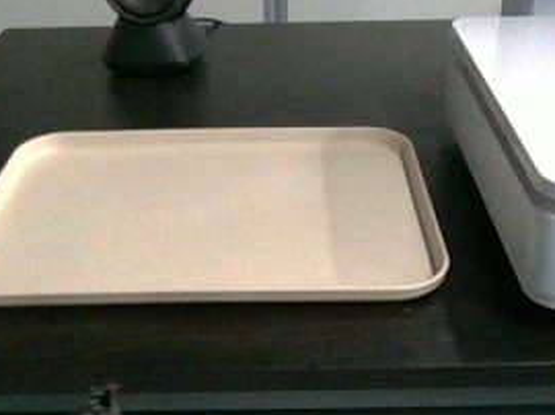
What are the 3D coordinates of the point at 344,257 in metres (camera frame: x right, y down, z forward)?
(0.041, 0.031, 0.505)

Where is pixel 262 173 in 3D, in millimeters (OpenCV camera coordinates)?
(-10, -25, 607)

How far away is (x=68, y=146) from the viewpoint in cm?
65.3

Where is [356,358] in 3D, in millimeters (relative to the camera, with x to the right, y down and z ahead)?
(41, 78, 426)

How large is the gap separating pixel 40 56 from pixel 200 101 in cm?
21.2

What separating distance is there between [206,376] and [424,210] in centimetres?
19.3

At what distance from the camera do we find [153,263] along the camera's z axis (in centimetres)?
50.9

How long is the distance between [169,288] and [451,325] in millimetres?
158

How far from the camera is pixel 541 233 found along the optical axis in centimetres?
41.8

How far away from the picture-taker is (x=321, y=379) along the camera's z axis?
1.384ft

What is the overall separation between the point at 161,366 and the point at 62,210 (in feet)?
0.608

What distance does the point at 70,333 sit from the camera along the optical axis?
1.496 feet

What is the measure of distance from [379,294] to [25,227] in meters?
0.243

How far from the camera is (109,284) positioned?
49.0 cm

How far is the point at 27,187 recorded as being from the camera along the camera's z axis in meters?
0.599

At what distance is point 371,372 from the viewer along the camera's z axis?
42.0 cm

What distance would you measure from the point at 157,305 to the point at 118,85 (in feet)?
1.152

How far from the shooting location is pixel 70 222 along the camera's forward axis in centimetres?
55.6
